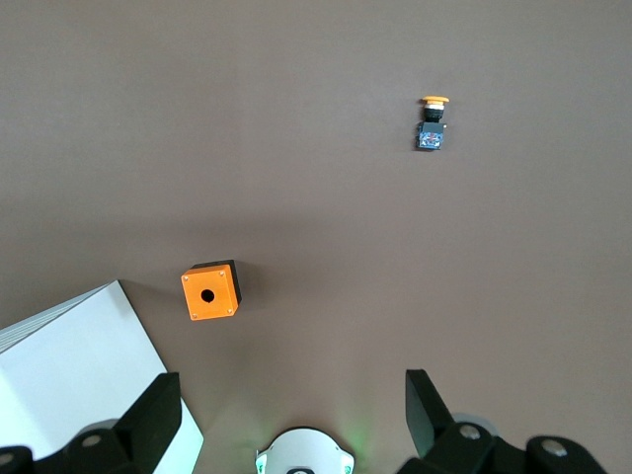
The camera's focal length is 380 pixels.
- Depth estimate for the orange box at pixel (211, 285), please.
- 602 millimetres
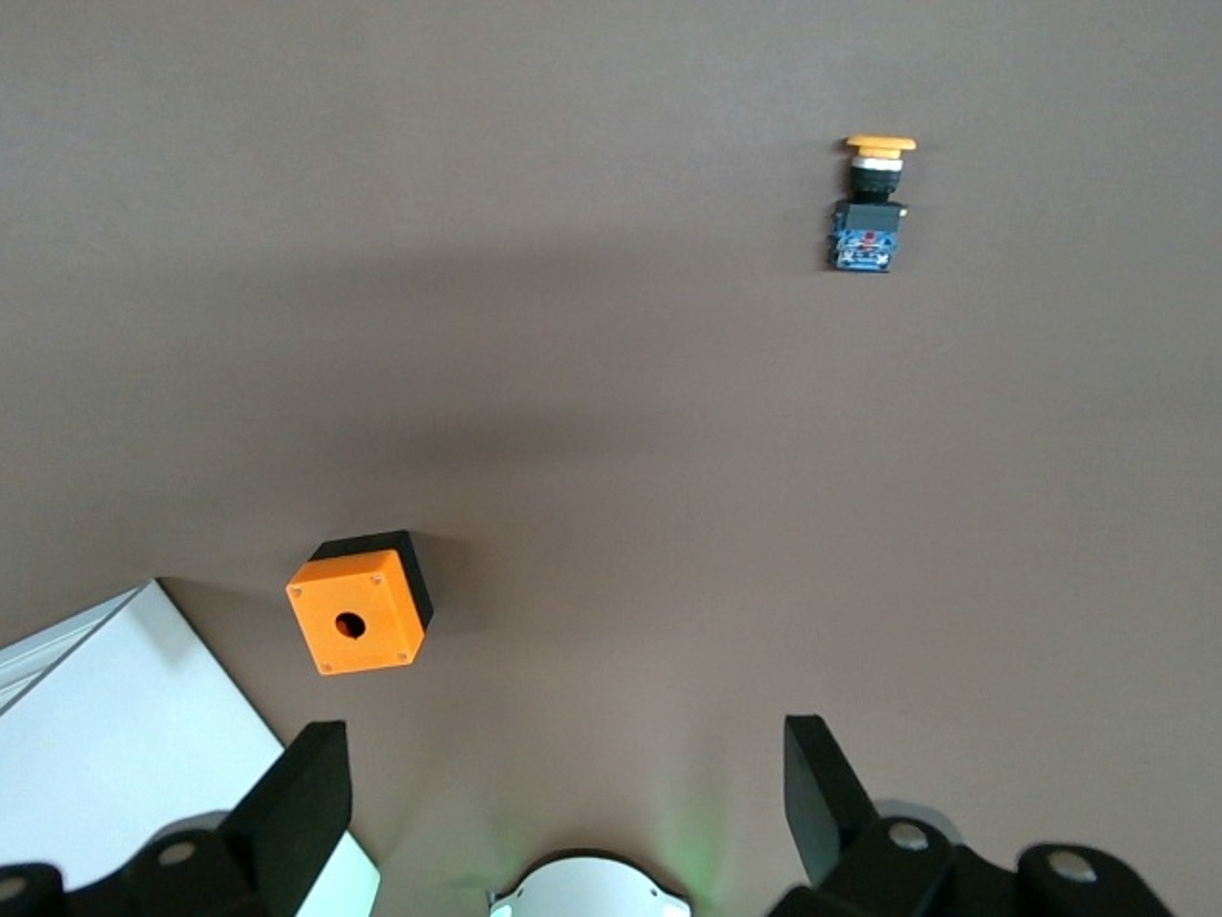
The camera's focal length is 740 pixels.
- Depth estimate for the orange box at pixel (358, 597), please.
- 508 millimetres
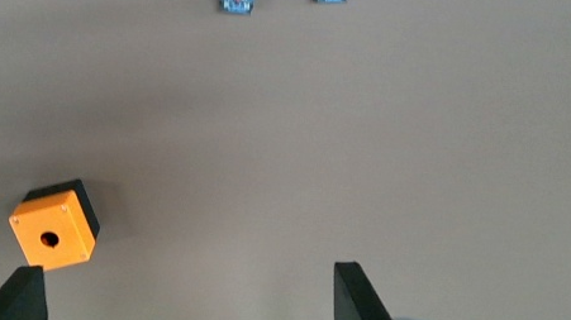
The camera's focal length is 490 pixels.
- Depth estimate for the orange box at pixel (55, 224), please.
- 556 millimetres
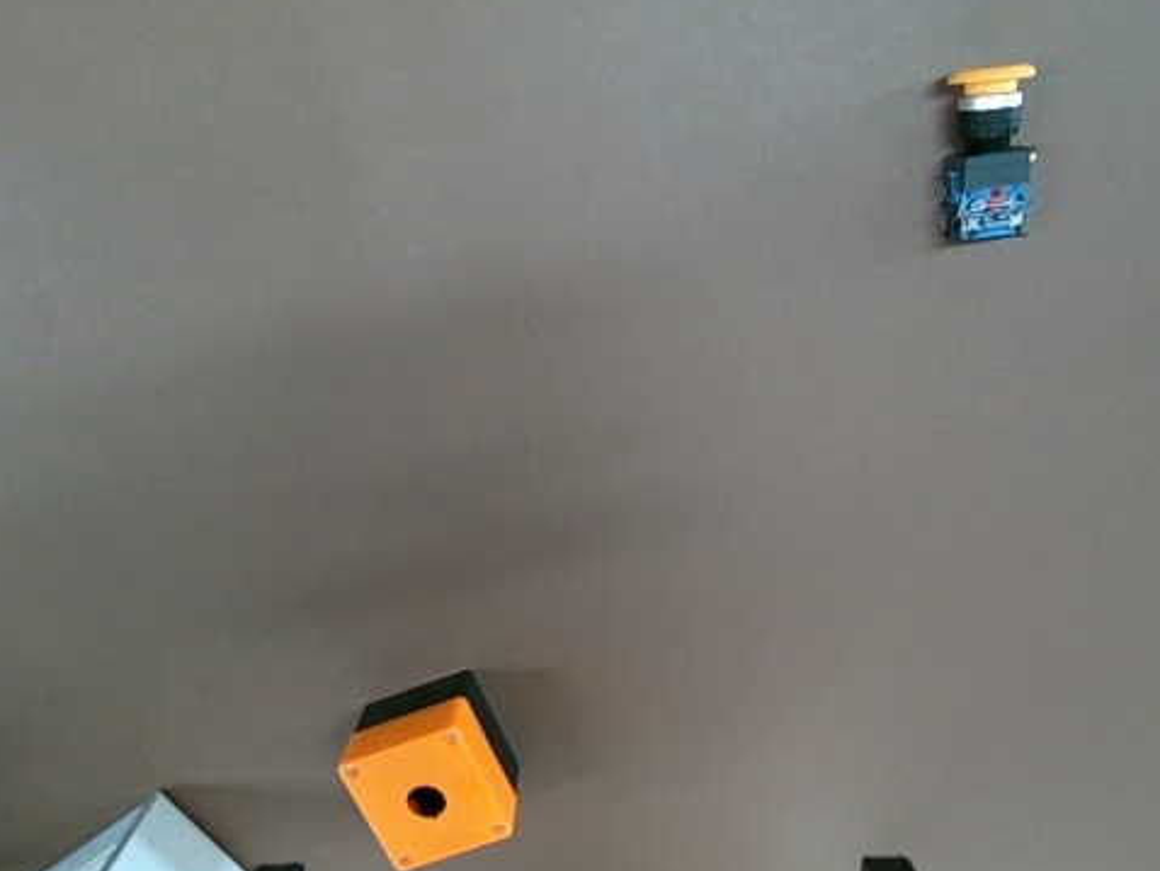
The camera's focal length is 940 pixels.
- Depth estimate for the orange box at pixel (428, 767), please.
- 506 millimetres
